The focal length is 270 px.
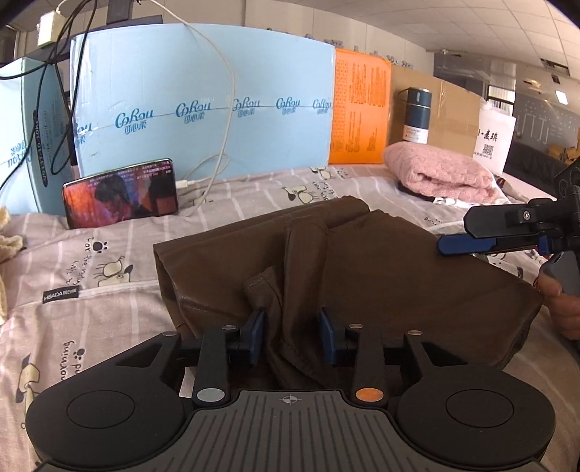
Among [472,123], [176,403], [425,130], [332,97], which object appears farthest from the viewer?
[472,123]

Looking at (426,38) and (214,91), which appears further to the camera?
(426,38)

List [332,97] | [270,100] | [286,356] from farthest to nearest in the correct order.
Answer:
[332,97] > [270,100] > [286,356]

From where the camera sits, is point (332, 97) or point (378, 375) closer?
point (378, 375)

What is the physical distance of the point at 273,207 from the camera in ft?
1.090

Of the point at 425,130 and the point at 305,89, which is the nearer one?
the point at 305,89

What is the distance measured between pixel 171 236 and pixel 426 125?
2.052 ft

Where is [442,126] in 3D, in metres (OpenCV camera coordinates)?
(0.454, -0.371, 0.664)

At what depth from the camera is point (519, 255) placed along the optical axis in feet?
0.865

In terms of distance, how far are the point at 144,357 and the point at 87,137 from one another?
321mm

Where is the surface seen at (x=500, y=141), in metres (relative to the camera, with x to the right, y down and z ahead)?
(0.798, -0.414, 0.742)

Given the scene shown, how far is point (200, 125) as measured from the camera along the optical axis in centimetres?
34.6

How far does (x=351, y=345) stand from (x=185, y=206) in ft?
0.997

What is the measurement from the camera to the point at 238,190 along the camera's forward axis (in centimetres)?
38.1

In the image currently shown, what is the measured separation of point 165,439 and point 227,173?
411mm

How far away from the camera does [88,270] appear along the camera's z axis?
217 mm

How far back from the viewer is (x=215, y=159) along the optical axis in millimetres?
387

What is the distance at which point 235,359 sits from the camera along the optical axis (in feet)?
0.302

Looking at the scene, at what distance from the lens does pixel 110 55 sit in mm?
213

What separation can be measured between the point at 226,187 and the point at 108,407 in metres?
0.366

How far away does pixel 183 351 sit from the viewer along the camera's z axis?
0.086 m

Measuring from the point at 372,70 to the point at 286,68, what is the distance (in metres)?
0.273

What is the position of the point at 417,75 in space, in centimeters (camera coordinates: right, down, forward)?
(34.1, -47.5, 56.6)
